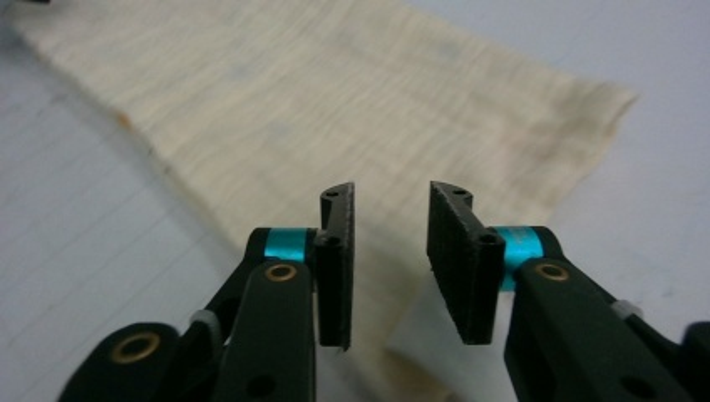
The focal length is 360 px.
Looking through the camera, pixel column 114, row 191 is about 6.0 in away.
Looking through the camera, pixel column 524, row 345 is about 2.6 in away.
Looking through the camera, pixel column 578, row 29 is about 7.6 in away.
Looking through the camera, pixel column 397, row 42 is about 7.6 in away.
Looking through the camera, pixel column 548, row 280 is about 2.6 in away.
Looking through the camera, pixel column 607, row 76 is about 6.8 in away.
